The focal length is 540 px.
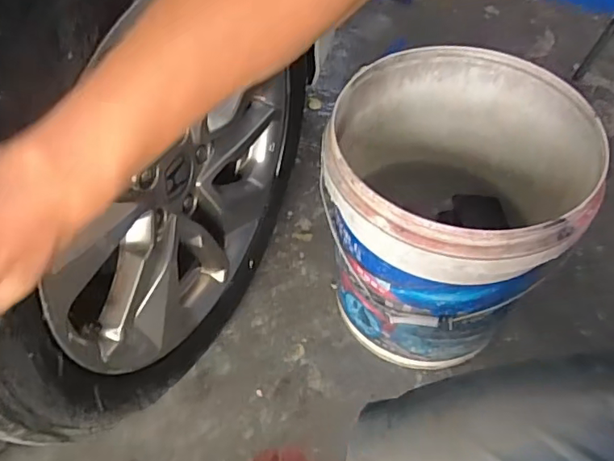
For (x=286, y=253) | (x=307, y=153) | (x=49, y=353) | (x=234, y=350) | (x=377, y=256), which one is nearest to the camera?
(x=49, y=353)

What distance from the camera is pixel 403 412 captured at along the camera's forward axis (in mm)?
498

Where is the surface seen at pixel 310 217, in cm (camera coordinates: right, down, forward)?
(0.6, -2.3, 95.9)

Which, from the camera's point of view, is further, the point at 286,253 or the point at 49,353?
the point at 286,253

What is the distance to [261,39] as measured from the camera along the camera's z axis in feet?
0.891

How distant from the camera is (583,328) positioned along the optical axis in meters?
0.842

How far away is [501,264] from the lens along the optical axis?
1.751 feet

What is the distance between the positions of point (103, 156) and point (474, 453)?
37.8 centimetres

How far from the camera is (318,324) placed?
2.782 feet

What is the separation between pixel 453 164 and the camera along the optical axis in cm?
79.7

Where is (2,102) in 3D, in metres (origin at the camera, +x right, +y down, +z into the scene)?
(-0.197, -0.083, 0.346)

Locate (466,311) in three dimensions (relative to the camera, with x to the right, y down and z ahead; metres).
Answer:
(0.189, 0.095, 0.635)

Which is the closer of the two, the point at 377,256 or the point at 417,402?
the point at 417,402

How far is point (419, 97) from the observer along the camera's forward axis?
0.735m

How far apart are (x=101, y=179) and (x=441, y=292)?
42.7 cm

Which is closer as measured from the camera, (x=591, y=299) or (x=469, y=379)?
(x=469, y=379)

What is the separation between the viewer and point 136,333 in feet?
2.100

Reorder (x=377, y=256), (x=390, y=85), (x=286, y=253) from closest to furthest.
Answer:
(x=377, y=256) < (x=390, y=85) < (x=286, y=253)

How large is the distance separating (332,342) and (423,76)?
410mm

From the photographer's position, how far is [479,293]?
60.5cm

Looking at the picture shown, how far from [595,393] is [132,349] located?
0.485 meters

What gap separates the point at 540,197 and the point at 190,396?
0.561 metres

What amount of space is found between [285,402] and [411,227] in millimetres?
377
